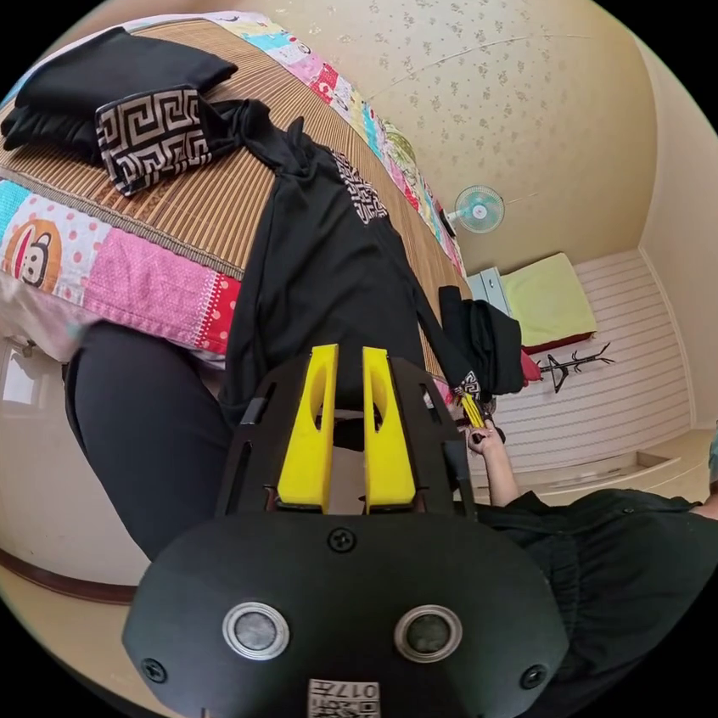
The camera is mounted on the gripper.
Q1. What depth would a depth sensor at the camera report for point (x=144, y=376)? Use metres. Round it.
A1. 0.2 metres

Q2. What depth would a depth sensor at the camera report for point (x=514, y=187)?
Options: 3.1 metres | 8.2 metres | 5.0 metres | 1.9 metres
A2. 1.9 metres

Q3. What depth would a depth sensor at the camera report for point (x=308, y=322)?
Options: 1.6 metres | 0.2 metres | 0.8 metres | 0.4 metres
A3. 0.4 metres

